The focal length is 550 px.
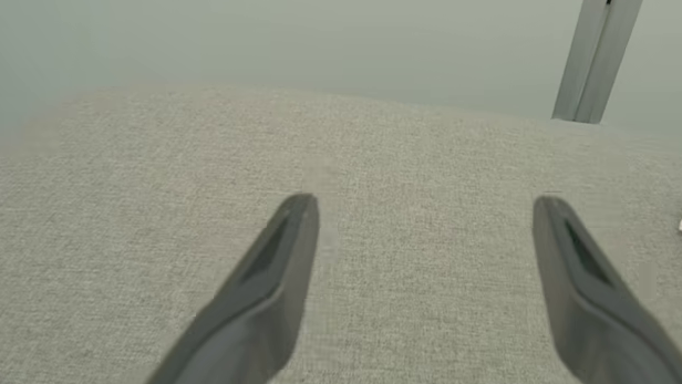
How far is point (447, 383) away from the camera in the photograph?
0.727 feet

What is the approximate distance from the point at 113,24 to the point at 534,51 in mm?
583

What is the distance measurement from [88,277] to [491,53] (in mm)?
603

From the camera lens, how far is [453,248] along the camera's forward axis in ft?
0.949

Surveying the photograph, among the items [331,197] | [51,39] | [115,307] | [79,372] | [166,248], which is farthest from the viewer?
[51,39]

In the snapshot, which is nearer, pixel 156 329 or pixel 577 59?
pixel 156 329

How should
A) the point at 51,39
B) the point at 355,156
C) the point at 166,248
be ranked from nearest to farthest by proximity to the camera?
the point at 166,248 < the point at 355,156 < the point at 51,39

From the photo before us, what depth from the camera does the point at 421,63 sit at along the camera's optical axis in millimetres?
747

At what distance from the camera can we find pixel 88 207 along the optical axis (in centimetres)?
32.0

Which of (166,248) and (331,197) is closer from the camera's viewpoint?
(166,248)

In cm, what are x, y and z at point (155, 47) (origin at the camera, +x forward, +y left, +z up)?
(79.6, 25.8, 20.5)

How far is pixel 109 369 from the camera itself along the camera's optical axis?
229mm

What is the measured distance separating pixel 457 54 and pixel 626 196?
0.439 metres

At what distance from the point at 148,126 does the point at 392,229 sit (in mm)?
209

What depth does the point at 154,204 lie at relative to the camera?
0.321 m

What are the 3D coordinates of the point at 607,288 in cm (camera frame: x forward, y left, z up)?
(7.6, -3.9, -1.4)

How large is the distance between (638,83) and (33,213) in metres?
0.726

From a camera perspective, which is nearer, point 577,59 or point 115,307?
point 115,307

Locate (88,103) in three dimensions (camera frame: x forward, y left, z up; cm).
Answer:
(44.8, 19.6, 7.0)

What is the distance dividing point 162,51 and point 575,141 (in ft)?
1.983

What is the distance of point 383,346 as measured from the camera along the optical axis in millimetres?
236

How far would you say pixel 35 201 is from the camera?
32.9 cm

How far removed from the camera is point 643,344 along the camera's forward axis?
2.62 inches
